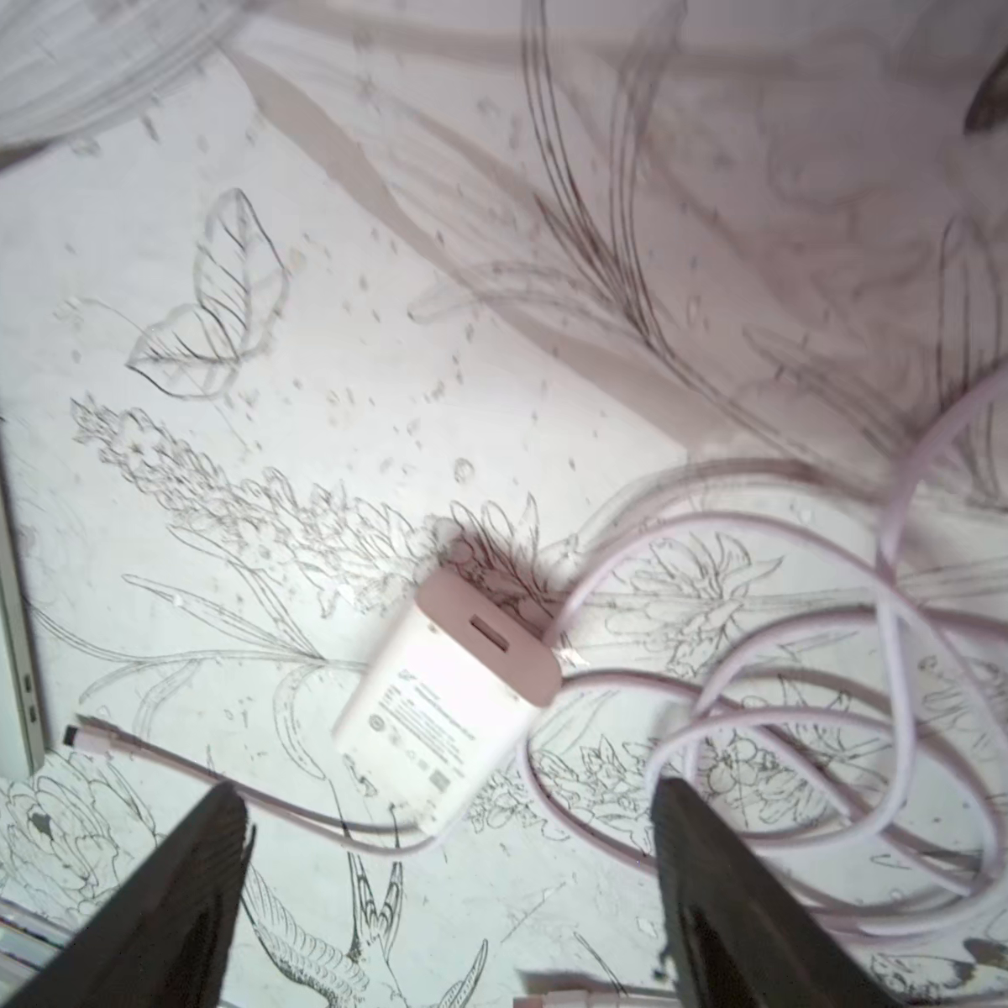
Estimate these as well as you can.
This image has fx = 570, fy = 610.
Question: What would the glossy rounded charger brick near column 438, row 697 measure tip to tip, in cm? Return JSON.
Answer: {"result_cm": 6.2}

Question: What does the glossy rounded charger brick near column 438, row 697 measure across, in cm? Return JSON.
Answer: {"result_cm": 4.4}

Question: The glossy rounded charger brick near column 438, row 697 — depth, in cm? Return JSON.
Answer: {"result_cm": 15.5}

